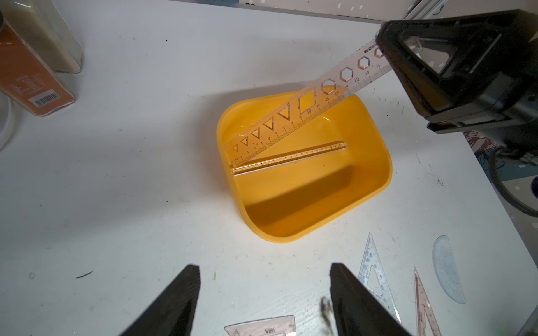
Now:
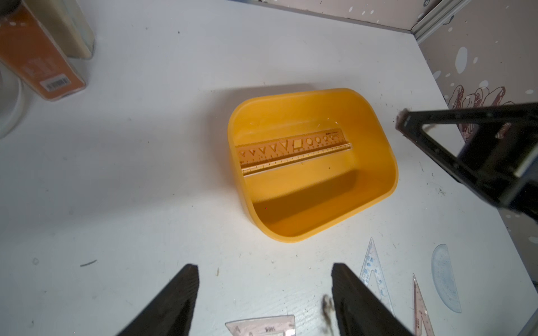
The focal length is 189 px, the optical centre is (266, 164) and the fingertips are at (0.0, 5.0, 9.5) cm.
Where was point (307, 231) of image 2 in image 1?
[302, 230]
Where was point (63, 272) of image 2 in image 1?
[59, 285]
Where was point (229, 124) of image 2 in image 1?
[218, 127]
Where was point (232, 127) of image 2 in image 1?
[221, 131]
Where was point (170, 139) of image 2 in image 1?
[161, 147]
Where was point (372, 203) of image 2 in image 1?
[368, 198]
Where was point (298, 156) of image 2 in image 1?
[291, 155]
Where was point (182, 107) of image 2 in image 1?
[172, 114]
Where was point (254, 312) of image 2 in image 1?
[253, 315]
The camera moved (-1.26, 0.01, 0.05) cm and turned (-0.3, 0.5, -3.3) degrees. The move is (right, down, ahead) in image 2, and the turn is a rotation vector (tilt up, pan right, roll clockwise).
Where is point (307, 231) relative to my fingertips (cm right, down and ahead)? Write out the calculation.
In image 1: (302, 230)
Lens distortion: small, but non-square pixels can throw off triangulation
Estimated depth ≈ 20.8 cm
Right of the camera ≈ 4.5 cm
Down from the camera ≈ 7.0 cm
Offset = (right, down, depth) - fingertips = (4.5, 7.0, 20.8) - (0.0, 5.0, 9.5) = (4.5, 2.0, 11.3) cm
Between the fingers? no
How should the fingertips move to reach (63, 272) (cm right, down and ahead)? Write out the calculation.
In image 1: (59, 285)
Lens distortion: small, but non-square pixels can throw off triangulation
Estimated depth ≈ 18.0 cm
Right of the camera ≈ -19.4 cm
Down from the camera ≈ 9.7 cm
Offset = (right, down, depth) - fingertips = (-19.4, 9.7, 18.0) - (0.0, 5.0, 9.5) = (-19.4, 4.7, 8.5) cm
Between the fingers? no
